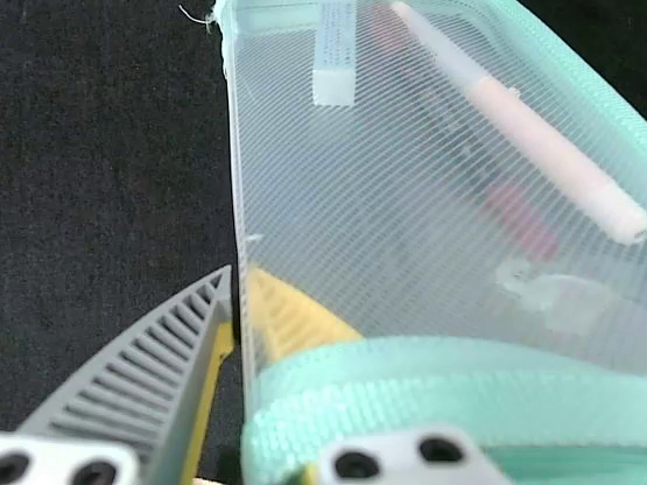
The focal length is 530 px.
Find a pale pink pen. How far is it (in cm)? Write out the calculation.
Pixel: (524, 148)
Edges: (390, 4), (643, 238)
Size in pixels = √((643 − 390)² + (238 − 4)²) = 345 px
Real size ≈ 13.4 cm
Depth = focal length × real size ÷ size in pixels = 530 × 13.4 ÷ 345 = 20.6 cm
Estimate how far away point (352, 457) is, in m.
0.072
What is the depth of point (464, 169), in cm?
19.6
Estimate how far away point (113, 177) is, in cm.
26.4
